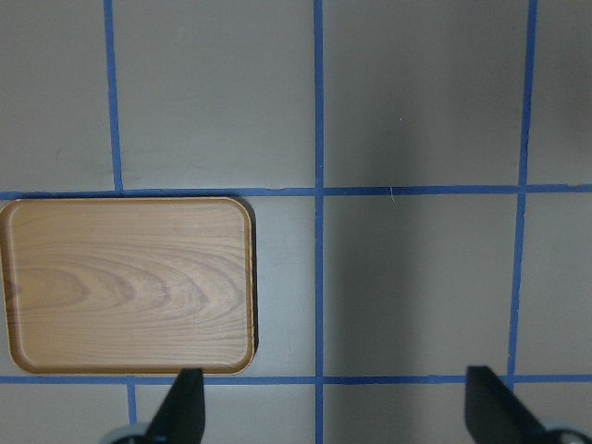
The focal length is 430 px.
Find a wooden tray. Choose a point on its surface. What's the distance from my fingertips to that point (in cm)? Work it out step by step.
Where the fingertips would meet: at (331, 377), depth: about 16.0 cm
Wooden tray: at (122, 286), depth: about 53.4 cm
Forward = object depth - fingertip depth = 53.4 - 16.0 = 37.4 cm
Right of the fingertips: about -23.3 cm
Down from the fingertips: about 2.3 cm
Straight-line distance = sqrt(forward^2 + right^2 + down^2) = sqrt(37.4^2 + (-23.3)^2 + 2.3^2) = 44.1 cm
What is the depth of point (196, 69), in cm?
50.2
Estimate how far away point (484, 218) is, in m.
0.519
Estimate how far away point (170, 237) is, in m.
0.525
